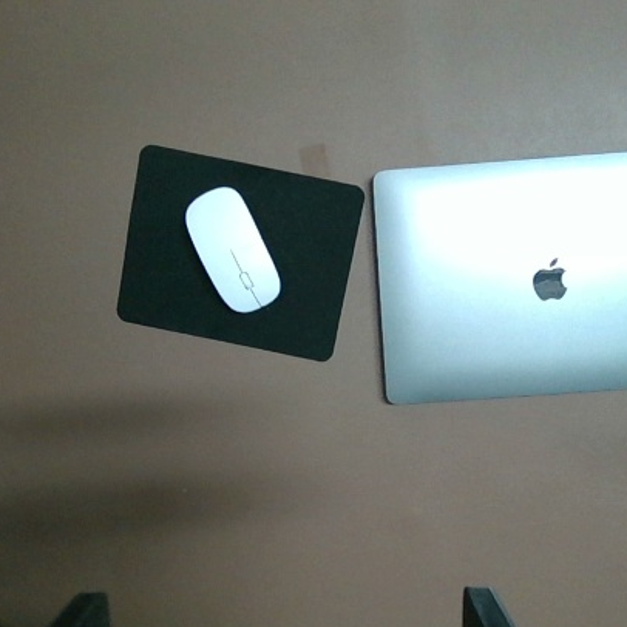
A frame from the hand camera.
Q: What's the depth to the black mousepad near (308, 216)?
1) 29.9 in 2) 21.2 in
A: 2) 21.2 in
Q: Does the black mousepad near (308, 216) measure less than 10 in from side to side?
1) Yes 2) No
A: 1) Yes
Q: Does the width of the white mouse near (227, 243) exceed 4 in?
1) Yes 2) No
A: 2) No
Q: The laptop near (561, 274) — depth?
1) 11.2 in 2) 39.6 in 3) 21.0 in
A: 3) 21.0 in
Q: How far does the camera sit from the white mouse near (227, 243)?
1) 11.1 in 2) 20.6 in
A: 2) 20.6 in
